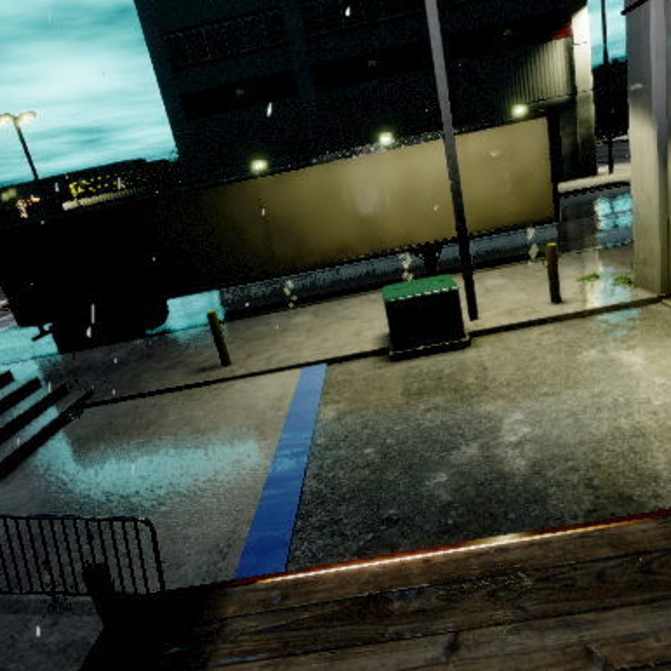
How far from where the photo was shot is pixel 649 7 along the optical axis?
8964mm

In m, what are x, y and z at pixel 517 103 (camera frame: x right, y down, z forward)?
(10.89, -13.76, 33.30)

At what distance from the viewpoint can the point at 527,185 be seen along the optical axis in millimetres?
14475

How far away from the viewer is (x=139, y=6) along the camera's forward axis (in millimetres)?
32999

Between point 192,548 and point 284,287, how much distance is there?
50.9 feet

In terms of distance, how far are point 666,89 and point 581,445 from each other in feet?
22.1

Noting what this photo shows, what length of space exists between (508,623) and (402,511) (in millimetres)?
4301

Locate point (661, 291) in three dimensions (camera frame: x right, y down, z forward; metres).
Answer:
(6.12, -0.82, 10.15)

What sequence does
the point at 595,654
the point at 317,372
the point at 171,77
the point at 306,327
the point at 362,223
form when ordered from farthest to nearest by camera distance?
the point at 171,77, the point at 362,223, the point at 306,327, the point at 317,372, the point at 595,654

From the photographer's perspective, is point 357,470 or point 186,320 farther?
point 186,320

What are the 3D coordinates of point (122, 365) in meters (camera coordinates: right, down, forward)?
(-5.10, 0.76, 13.71)

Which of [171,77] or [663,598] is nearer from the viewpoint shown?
[663,598]

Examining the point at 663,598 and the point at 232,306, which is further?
the point at 232,306

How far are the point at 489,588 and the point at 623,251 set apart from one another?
47.4 feet

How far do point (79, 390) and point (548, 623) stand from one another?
12553 millimetres

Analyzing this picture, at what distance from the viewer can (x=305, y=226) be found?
15.1 m

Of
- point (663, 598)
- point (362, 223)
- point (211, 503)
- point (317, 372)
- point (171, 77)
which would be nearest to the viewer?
point (663, 598)

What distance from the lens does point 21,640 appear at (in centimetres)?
475

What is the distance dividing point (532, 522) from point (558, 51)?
3462cm

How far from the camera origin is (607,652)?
1.42m

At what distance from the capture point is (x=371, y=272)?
20.2 metres

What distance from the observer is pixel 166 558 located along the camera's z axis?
585 centimetres

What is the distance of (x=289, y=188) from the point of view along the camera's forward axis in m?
14.9
